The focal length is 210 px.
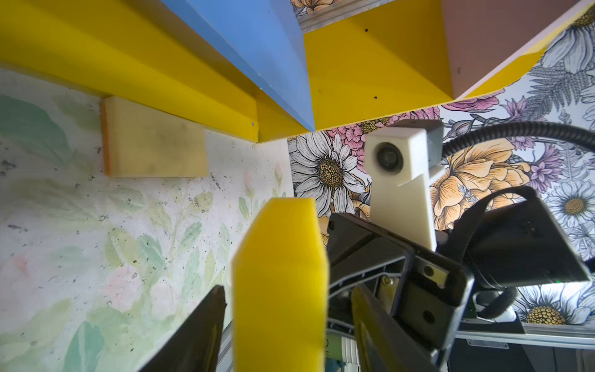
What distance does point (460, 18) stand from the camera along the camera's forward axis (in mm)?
318

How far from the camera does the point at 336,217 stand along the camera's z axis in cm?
18.5

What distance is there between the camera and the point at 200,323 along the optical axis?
0.234 feet

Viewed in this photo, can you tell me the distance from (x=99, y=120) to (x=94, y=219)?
3.37 inches

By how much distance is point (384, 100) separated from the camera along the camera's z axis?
1.333 feet

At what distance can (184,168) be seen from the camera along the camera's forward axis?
0.844 feet

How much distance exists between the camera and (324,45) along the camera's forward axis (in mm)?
442

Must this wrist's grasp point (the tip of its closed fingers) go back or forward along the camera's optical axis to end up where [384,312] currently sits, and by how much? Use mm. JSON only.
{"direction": "back", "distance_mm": 17}

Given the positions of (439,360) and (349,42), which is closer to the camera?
(439,360)

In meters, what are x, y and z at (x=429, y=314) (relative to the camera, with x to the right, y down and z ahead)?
(0.090, 0.081, 0.135)

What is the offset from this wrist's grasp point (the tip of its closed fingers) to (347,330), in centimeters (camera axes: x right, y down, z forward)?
(3.7, 3.8, 3.7)

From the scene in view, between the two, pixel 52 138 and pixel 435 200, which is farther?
pixel 435 200

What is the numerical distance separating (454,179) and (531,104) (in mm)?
266

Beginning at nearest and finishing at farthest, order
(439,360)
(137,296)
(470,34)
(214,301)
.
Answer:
(214,301) → (439,360) → (137,296) → (470,34)

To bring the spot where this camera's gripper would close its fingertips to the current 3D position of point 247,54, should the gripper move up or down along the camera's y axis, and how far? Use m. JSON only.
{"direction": "up", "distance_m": 0.151}

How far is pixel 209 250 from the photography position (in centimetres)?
30.9

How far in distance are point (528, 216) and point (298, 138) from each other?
2.267 feet

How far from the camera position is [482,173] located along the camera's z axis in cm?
63.7

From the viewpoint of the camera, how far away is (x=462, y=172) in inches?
25.68

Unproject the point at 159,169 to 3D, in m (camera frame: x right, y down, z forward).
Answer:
(-0.141, -0.010, 0.225)

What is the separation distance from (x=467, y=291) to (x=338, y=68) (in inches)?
16.31

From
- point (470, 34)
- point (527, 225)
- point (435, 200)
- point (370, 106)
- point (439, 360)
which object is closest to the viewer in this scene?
point (439, 360)

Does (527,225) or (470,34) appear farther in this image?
(470,34)

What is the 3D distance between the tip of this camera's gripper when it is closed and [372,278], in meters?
0.06

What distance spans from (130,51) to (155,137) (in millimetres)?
86

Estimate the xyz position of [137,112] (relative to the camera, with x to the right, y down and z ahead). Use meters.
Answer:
(-0.153, -0.062, 0.209)

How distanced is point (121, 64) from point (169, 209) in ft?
0.49
